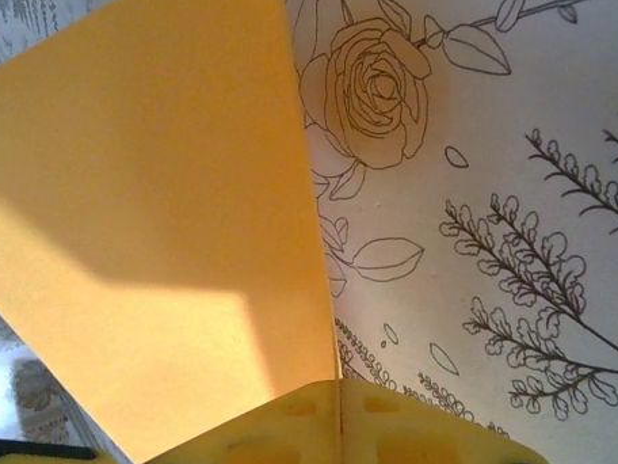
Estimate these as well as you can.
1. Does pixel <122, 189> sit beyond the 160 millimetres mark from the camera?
nope
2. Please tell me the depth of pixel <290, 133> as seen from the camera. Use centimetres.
The depth is 10.3 centimetres.
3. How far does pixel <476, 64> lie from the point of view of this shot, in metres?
0.072 metres.
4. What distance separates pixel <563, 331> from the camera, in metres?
That's 0.073 metres.
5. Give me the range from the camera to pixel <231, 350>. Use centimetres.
About 12.5 centimetres.
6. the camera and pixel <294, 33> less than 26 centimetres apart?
yep
